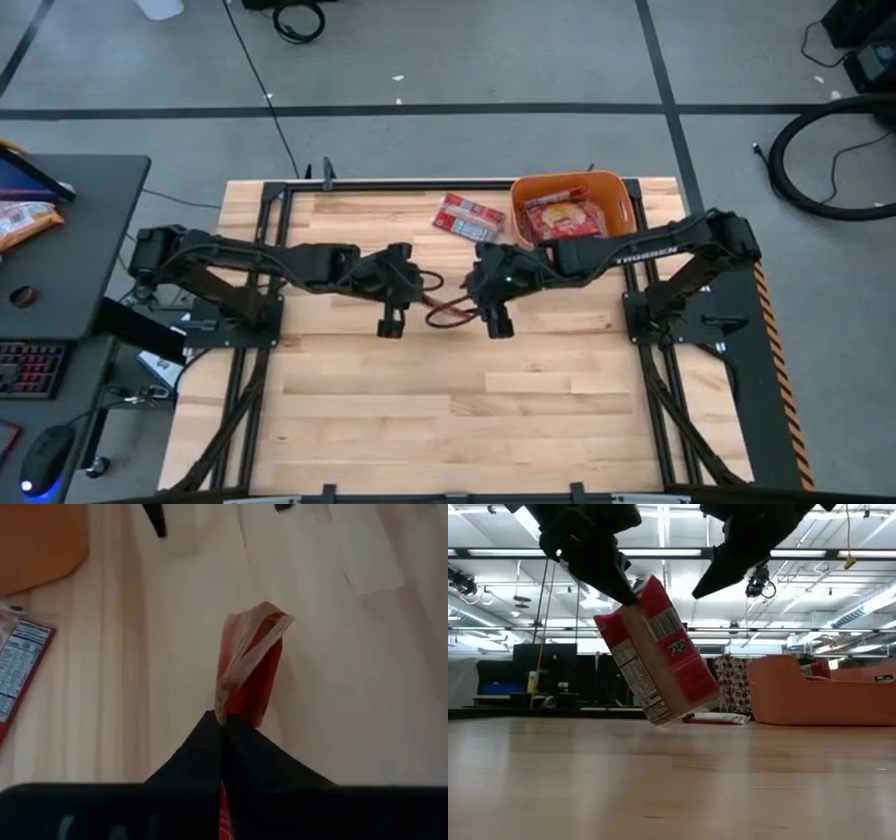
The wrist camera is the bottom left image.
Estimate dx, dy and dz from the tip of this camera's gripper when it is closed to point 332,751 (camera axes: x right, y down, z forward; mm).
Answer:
(85, 43, 137)

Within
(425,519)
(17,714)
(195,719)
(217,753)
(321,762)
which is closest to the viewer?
(217,753)

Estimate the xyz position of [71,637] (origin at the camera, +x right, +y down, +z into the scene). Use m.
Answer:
(-0.165, -0.038, 0.312)

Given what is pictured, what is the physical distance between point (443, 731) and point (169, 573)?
0.285 m

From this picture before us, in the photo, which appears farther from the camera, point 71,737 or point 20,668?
point 20,668

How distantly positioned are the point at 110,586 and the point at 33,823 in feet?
1.097

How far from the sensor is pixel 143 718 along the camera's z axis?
0.895 feet

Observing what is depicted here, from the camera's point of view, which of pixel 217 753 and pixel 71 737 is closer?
pixel 217 753

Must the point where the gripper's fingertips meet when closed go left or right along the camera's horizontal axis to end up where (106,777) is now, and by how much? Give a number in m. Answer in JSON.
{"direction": "left", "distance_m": 0.105}

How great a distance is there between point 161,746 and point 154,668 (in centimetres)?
7.5

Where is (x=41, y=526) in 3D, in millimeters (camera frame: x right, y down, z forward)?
(-174, -139, 272)

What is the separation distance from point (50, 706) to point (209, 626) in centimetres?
17.8

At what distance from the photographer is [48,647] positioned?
0.311 m

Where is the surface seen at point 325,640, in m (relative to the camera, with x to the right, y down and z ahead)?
(0.090, -0.028, 0.279)

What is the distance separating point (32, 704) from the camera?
0.290 m

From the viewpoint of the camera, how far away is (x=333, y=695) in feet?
0.859

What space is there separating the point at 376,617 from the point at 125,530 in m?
0.292

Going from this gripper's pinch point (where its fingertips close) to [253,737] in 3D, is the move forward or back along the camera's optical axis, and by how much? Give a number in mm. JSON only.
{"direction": "back", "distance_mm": 26}

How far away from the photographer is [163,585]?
1.052ft

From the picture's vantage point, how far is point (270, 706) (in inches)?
10.43

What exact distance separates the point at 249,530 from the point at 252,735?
0.302 meters

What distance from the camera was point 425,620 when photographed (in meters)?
0.276

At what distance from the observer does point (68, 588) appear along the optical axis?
335 millimetres

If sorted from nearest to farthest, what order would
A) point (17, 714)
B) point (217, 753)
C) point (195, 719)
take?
point (217, 753)
point (195, 719)
point (17, 714)

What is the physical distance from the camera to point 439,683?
257mm

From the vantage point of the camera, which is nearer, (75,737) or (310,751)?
(310,751)

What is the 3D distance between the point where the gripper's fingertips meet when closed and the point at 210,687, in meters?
0.167
